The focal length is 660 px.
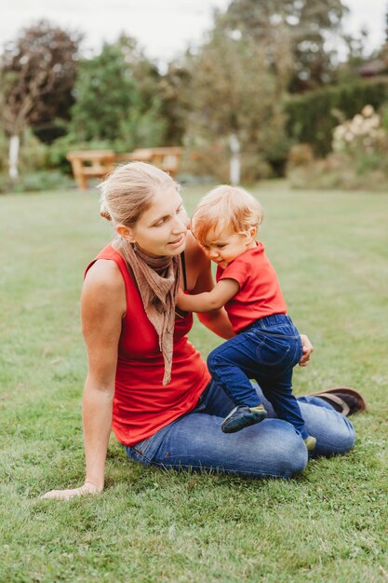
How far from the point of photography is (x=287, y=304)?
19.2ft

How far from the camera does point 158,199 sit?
256cm

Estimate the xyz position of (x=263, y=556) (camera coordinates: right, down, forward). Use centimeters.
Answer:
(24, 90, 225)

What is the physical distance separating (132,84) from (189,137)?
3.86 metres

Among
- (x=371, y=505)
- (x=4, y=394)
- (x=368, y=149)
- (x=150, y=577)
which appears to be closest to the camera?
(x=150, y=577)

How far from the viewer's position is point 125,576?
2.13 meters

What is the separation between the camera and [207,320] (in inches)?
125

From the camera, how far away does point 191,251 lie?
9.68ft

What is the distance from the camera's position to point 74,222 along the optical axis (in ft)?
34.7

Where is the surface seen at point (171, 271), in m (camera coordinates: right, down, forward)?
(-0.09, -0.08, 2.73)

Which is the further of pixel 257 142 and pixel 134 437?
pixel 257 142

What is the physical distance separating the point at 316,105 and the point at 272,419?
19.2 metres

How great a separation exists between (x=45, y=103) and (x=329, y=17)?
21.2 metres

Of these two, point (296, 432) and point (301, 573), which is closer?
point (301, 573)

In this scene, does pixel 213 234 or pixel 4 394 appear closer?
pixel 213 234

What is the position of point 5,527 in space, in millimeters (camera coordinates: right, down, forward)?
(-685, 855, 2404)

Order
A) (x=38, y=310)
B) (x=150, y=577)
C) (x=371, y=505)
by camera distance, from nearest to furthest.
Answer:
(x=150, y=577) < (x=371, y=505) < (x=38, y=310)

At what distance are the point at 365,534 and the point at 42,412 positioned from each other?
73.9 inches

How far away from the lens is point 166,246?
2621 millimetres

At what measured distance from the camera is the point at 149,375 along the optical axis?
2.85 metres

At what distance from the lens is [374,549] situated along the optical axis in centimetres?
229

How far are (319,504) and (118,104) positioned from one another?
20132 mm

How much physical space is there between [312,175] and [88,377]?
15213 millimetres
